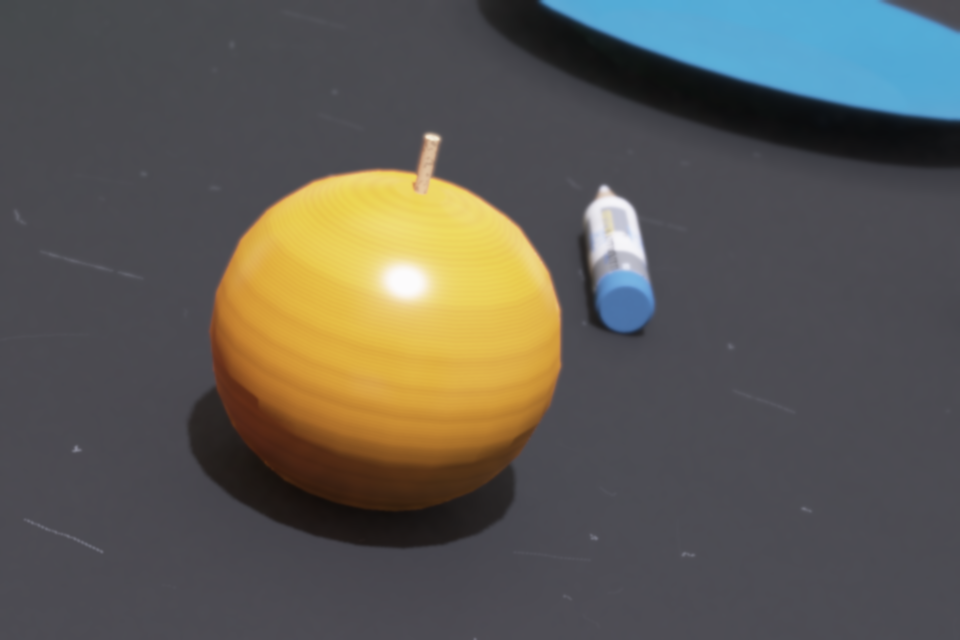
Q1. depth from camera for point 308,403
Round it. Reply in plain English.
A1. Looking through the camera, point 308,403 is about 0.28 m away.

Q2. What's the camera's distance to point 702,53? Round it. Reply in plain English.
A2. From the look of it, point 702,53 is 0.68 m from the camera.

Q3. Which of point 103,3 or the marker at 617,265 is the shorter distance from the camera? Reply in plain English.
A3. Weighing point 103,3 against the marker at 617,265 for camera distance, the nearer is the marker at 617,265.

